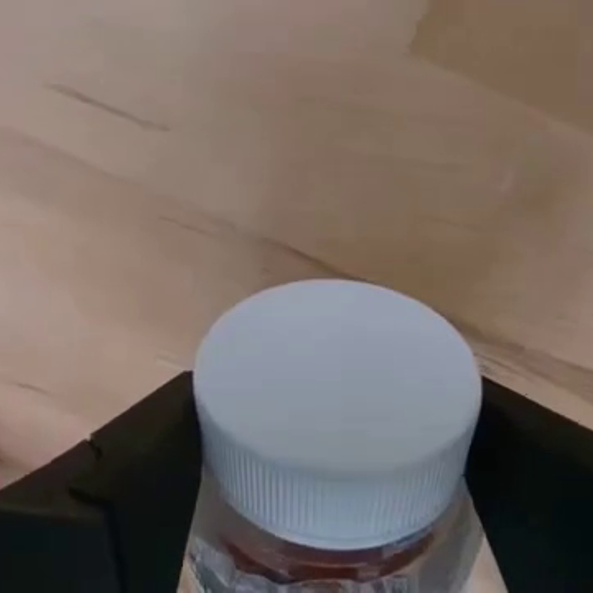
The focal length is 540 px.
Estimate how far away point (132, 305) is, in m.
0.141
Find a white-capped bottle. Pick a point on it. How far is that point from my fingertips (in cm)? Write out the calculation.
Where the fingertips would meet: at (336, 390), depth ~ 10.9 cm
White-capped bottle: at (335, 404), depth ~ 8.3 cm
Forward = object depth - fingertip depth = 8.3 - 10.9 = -2.6 cm
Right of the fingertips ~ -0.3 cm
Down from the fingertips ~ -0.2 cm
Total distance = sqrt(forward**2 + right**2 + down**2) = sqrt((-2.6)**2 + (-0.3)**2 + (-0.2)**2) = 2.6 cm
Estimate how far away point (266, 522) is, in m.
0.083
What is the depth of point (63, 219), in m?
0.130
